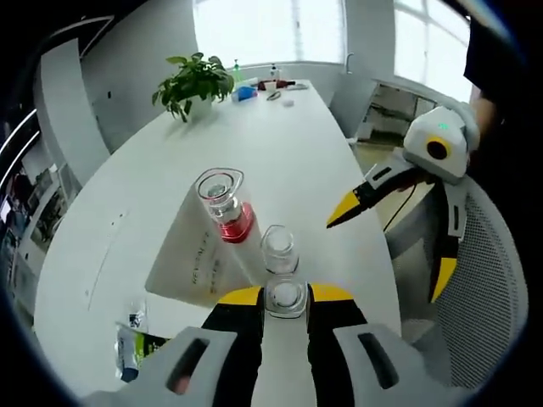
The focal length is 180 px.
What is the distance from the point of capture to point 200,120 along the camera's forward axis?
0.725 meters

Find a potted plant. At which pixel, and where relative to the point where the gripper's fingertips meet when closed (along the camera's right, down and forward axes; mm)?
(196, 84), offset (-322, -539, 444)

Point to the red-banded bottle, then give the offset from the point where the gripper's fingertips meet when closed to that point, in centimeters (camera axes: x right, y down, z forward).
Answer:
(227,207), offset (-3.1, -4.7, 0.0)

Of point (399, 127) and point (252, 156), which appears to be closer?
point (252, 156)

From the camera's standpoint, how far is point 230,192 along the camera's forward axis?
0.123m

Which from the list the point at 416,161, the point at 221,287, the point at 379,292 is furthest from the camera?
the point at 379,292

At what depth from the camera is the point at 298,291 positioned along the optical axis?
10.3 centimetres

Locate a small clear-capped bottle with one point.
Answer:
(279, 251)

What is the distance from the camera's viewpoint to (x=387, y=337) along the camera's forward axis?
45 mm

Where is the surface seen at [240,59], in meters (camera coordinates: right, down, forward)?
(-0.408, -1.692, 1.592)

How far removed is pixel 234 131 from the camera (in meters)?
0.578

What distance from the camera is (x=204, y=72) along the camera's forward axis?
0.567 meters

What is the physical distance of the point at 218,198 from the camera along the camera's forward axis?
113 millimetres

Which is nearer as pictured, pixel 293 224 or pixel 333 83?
pixel 293 224

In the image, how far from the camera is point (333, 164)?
1.305 feet

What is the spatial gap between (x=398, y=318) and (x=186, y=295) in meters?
0.259

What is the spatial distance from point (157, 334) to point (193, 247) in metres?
0.234

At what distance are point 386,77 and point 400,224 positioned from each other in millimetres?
2321

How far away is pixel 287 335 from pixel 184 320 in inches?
5.62

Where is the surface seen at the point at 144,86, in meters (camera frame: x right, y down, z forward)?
(-1.851, -1.643, 1.619)
